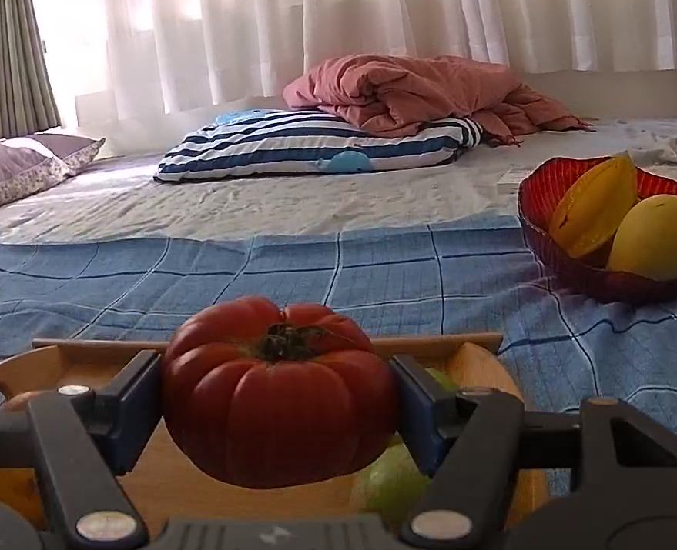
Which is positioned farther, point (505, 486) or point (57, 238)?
point (57, 238)

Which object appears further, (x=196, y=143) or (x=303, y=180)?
(x=196, y=143)

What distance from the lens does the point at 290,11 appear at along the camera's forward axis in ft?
5.232

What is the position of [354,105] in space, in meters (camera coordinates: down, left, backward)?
(-0.356, -0.038, -1.182)

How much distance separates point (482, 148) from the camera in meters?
1.282

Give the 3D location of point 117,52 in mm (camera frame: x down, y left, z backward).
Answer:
(-707, 699, -1642)

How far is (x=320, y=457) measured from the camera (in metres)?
0.113

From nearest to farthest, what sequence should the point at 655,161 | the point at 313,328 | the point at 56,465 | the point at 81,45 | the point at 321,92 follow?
the point at 56,465 < the point at 313,328 < the point at 655,161 < the point at 321,92 < the point at 81,45

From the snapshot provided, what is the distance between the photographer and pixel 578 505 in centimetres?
6.2

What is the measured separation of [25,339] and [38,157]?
1.184 meters

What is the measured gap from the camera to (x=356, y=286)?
56.3 centimetres

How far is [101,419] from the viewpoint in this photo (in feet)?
0.312

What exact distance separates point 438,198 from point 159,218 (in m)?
0.465

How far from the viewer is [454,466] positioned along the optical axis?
74mm

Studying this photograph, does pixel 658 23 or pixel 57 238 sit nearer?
pixel 57 238

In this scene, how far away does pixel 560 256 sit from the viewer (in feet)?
1.618

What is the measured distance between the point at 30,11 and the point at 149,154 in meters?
0.636

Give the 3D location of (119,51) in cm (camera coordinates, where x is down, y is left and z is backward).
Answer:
(-71.0, 69.1, -164.3)

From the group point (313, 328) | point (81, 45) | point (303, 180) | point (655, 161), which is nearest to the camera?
point (313, 328)

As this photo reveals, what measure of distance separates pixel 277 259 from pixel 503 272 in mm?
256

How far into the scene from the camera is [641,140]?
1.145 meters

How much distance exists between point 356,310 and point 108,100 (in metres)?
1.533

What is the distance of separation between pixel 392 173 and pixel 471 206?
29.0cm
